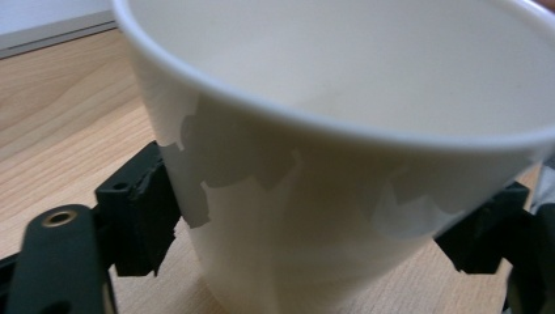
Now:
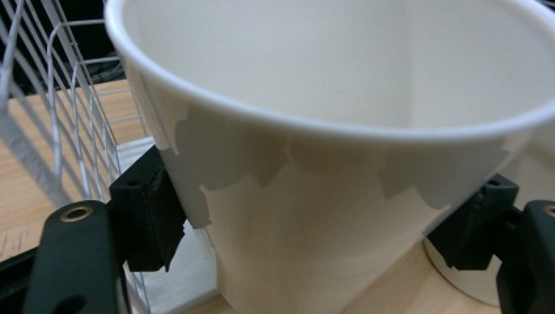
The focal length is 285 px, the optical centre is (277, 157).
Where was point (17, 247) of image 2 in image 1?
out of view
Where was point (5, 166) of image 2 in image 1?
out of view
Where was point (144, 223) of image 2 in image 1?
on the gripper
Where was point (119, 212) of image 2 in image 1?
on the gripper
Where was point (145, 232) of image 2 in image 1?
on the gripper
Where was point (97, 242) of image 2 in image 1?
on the gripper
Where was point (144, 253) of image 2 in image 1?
on the gripper
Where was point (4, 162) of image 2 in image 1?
out of view
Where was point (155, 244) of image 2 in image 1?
on the gripper
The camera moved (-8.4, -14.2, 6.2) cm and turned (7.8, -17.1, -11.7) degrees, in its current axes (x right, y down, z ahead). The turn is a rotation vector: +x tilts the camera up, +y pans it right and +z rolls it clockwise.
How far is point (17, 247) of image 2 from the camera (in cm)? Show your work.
Same point in image 1: out of view, so can't triangulate
Depth by eye ≈ 18.3 cm
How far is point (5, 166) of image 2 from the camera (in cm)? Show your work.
Same point in image 1: out of view, so can't triangulate
Depth by eye ≈ 23.6 cm
